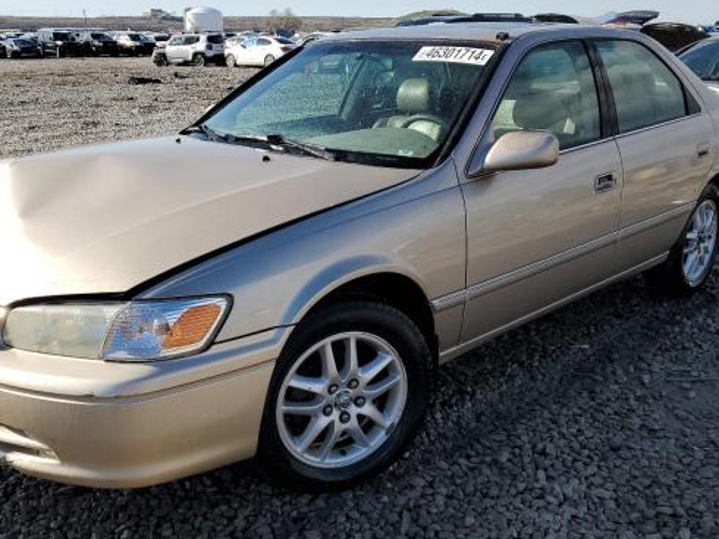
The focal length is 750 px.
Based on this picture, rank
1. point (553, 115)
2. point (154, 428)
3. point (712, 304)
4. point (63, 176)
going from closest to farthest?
point (154, 428), point (63, 176), point (553, 115), point (712, 304)

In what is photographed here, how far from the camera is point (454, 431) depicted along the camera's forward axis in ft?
10.3

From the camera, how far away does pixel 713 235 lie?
480cm

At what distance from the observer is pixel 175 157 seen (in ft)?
10.3

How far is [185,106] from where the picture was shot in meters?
15.2

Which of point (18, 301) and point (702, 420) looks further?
point (702, 420)

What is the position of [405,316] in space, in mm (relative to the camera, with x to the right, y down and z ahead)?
(170, 174, 2763)

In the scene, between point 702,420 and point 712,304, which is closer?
point 702,420

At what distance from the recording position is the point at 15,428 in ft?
7.26

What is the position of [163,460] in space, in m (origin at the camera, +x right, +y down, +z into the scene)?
(-0.59, 0.57, 2.20)

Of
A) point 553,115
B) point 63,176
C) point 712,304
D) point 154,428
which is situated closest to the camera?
point 154,428

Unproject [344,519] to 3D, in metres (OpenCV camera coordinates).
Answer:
(-0.05, 0.87, 2.57)

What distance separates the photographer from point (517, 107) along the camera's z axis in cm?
331

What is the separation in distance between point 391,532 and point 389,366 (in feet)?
1.97

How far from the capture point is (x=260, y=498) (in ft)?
8.77

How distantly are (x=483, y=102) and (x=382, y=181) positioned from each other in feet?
2.09

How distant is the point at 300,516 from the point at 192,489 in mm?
430

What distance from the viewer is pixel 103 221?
8.17ft

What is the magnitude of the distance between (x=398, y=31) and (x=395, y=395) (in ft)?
6.17

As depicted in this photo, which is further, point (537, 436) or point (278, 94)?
point (278, 94)

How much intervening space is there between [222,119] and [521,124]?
1.45m

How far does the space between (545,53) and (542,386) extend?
1.54 meters

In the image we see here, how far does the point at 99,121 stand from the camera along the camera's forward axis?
1269 centimetres
